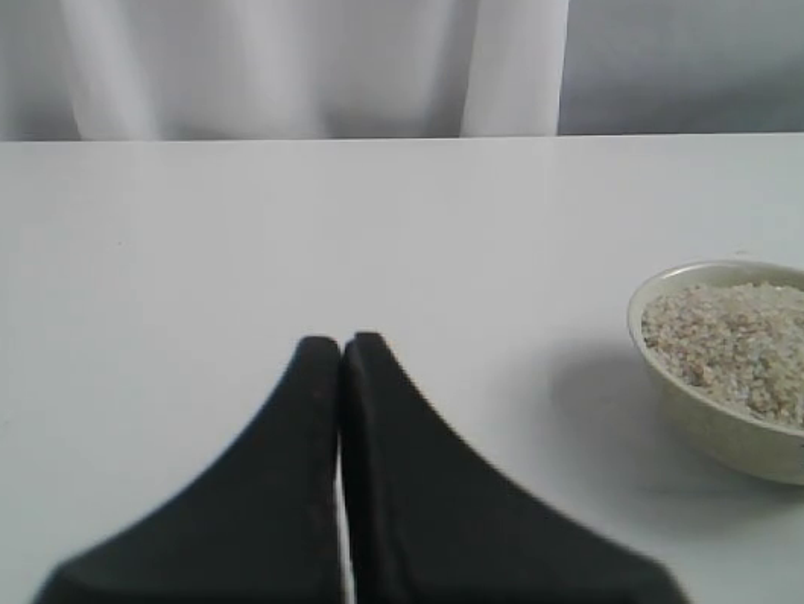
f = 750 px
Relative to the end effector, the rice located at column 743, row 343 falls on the right.
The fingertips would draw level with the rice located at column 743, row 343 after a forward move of 0.197 metres.
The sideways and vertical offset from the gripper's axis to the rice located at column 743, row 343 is 0.182 metres to the right and 0.099 metres down.
